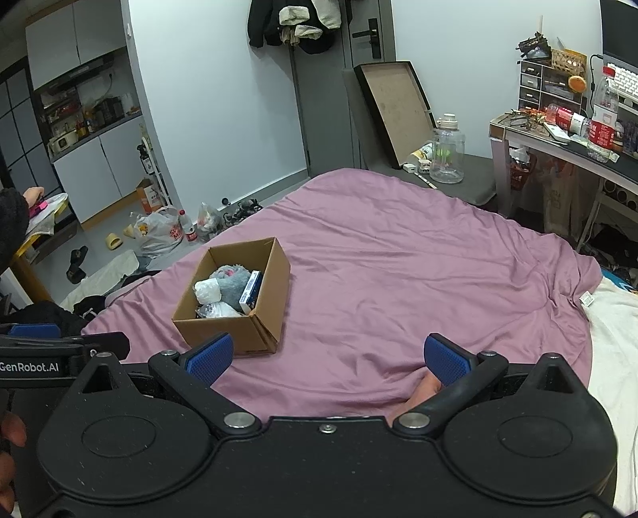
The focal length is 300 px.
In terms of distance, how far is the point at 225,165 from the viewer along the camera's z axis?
5.256ft

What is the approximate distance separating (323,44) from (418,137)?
2.450 ft

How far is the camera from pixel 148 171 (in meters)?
1.565

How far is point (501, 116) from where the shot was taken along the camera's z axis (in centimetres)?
62.7

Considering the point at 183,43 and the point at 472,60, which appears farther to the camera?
the point at 183,43

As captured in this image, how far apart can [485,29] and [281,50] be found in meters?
1.213

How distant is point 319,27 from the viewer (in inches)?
43.41

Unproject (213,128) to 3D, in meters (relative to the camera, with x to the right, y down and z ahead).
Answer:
(-0.634, -0.748, 1.448)

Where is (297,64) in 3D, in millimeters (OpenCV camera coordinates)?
(-189, -1221, 1538)

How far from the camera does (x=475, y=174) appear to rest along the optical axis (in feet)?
3.047

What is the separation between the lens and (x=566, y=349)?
1.165ft

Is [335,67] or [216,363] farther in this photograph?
[335,67]

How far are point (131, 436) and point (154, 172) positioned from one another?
193.8 cm

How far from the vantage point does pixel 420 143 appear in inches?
43.00

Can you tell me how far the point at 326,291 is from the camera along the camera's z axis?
21.60 inches

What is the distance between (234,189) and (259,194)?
17.7 centimetres

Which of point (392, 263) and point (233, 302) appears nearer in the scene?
point (233, 302)
